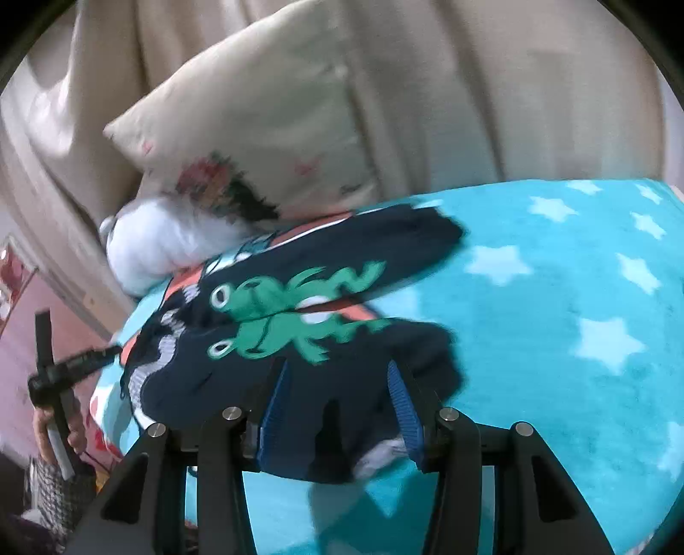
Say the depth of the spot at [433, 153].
It's about 27.2cm away.
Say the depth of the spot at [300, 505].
It's about 12.8cm away.
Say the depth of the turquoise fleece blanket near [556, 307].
It's about 14.1cm away.
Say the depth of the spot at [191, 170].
It's about 26.2cm away.
